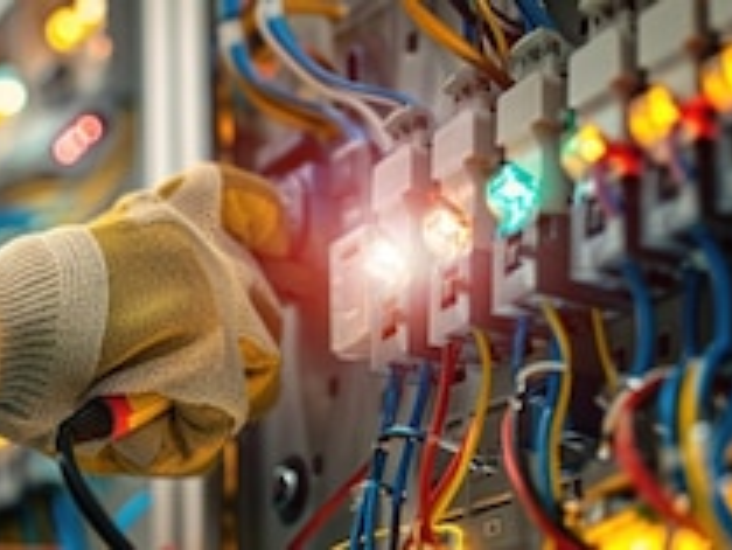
Q: longest dimension the terminal block at pixel 467,204
Give it in meters.
A: About 0.11 m.
Q: distance camera the beige work glove at pixel 106,327
Give it in meters.
A: About 1.71 m.
Q: Does the terminal block at pixel 467,204 measure less than 0.059 m from side to side? (yes/no)
A: Yes.
